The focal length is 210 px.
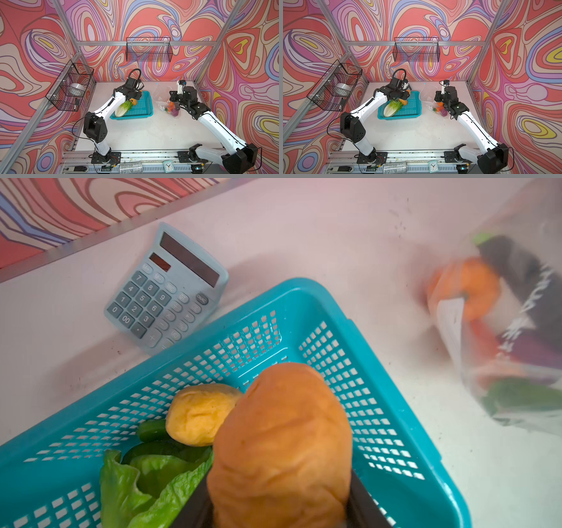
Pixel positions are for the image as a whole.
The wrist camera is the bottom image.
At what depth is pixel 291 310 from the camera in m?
0.23

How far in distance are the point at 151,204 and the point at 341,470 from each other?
0.45 m

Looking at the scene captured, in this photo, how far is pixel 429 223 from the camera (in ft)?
1.17

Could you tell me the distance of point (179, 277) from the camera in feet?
0.93

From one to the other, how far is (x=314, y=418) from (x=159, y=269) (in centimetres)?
30.5

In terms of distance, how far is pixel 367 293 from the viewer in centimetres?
32.7

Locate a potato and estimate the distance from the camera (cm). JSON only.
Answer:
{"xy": [281, 452], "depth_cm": 6.6}

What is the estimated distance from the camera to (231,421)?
0.08 m

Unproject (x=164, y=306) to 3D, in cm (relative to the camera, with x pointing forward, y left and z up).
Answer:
(28.2, 15.7, 5.8)

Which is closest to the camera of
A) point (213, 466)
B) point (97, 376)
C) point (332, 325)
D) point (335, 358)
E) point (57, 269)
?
point (213, 466)

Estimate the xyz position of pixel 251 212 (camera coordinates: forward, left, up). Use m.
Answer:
(0.341, 0.047, 0.214)

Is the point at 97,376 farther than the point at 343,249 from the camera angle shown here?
No

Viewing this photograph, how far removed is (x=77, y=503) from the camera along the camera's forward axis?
225 millimetres

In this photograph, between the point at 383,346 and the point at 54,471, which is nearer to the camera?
the point at 54,471

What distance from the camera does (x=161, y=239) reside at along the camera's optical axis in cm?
28.4

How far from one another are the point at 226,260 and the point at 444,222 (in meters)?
0.37

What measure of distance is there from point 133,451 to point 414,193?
0.54 meters

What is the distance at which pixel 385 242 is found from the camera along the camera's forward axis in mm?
345

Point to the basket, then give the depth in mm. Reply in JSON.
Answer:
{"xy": [301, 288], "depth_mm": 204}
